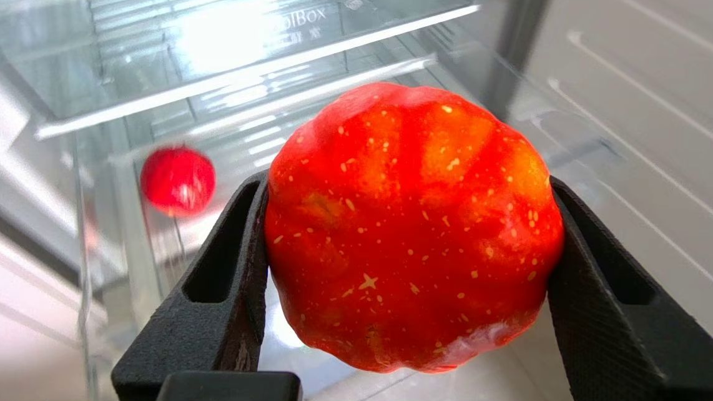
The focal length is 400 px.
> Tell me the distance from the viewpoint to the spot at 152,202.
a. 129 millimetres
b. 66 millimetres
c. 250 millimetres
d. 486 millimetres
d
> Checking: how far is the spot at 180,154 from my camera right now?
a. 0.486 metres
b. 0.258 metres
a
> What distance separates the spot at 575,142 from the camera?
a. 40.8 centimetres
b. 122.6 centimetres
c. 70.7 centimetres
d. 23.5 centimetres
a
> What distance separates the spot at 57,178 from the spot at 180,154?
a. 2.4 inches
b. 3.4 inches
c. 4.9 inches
c
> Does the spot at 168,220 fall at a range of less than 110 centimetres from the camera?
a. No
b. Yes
b
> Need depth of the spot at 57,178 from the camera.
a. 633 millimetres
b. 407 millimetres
b
